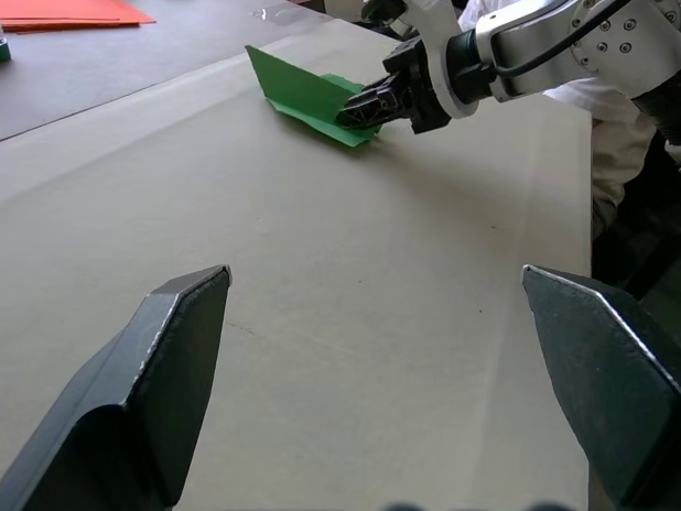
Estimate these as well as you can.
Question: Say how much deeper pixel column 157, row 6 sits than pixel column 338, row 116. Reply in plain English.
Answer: Roughly 15.4 centimeters.

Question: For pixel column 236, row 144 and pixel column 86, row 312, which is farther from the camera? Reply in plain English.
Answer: Pixel column 236, row 144, it's more distant.

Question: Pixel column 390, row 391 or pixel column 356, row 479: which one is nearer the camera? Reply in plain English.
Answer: Pixel column 356, row 479 sits closer.

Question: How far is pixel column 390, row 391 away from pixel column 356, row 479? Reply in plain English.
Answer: About 4.5 centimeters, straight-line.

